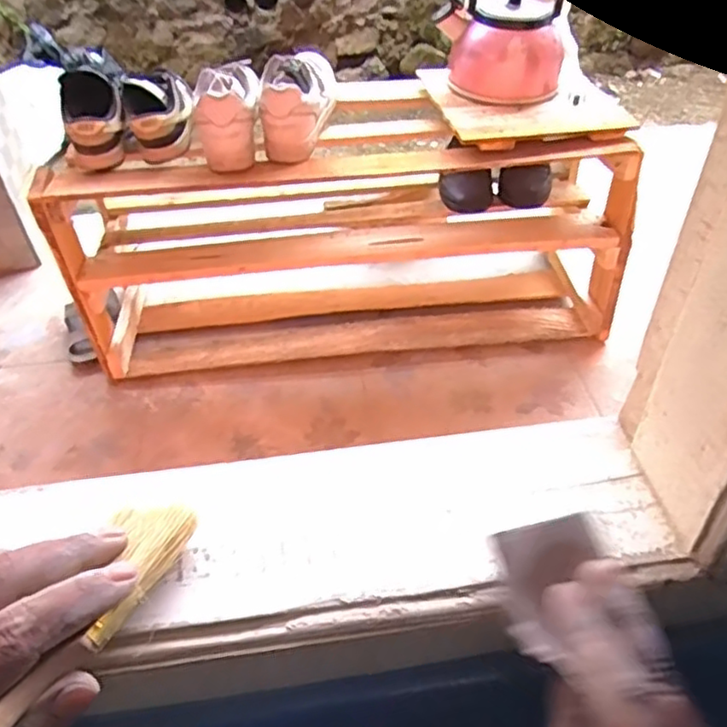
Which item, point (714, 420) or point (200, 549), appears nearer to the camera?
point (714, 420)

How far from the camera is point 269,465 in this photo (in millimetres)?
342

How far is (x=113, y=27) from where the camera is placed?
2.054 meters

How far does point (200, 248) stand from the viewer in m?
1.146

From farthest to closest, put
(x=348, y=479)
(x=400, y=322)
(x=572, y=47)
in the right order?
(x=572, y=47) > (x=400, y=322) > (x=348, y=479)

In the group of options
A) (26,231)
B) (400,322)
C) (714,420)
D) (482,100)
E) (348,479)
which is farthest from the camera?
(26,231)

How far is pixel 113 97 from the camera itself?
100.3 centimetres

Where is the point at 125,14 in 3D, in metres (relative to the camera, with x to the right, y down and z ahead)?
(-0.741, -1.084, 2.032)

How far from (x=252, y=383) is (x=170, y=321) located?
266 mm

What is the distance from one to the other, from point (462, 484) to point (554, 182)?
1.042 meters

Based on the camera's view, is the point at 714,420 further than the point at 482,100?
No

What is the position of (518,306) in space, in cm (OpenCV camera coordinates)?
(31.6, -11.6, 133.5)

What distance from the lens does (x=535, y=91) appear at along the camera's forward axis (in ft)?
3.564

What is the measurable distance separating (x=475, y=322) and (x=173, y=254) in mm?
576

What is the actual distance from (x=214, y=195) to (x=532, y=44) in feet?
2.080

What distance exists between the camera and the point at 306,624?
28.0 centimetres

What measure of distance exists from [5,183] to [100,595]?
4.447 feet

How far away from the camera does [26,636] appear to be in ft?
0.744

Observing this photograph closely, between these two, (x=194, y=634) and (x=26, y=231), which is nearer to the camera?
(x=194, y=634)

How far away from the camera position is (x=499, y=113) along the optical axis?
3.487 ft

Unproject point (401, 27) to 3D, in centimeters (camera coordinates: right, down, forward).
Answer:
(13.0, -114.6, 223.0)

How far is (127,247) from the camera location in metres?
1.176

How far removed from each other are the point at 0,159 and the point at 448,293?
0.965 m
